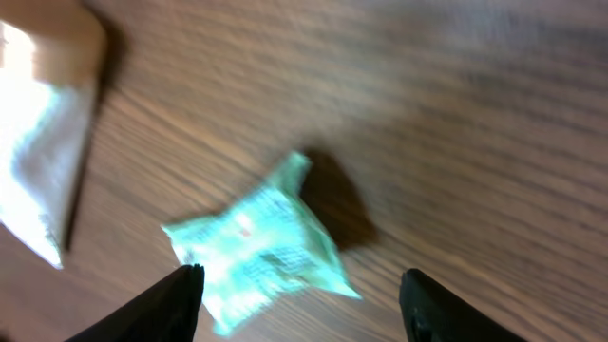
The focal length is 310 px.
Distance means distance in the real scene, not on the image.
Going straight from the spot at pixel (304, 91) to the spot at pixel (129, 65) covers 0.112 meters.
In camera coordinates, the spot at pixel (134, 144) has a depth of 0.207 meters.
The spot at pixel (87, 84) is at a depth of 0.173 meters.
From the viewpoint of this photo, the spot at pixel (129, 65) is 0.187 meters away.
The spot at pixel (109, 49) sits 0.188 meters from the camera.
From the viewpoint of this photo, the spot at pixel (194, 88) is 0.179 meters away.
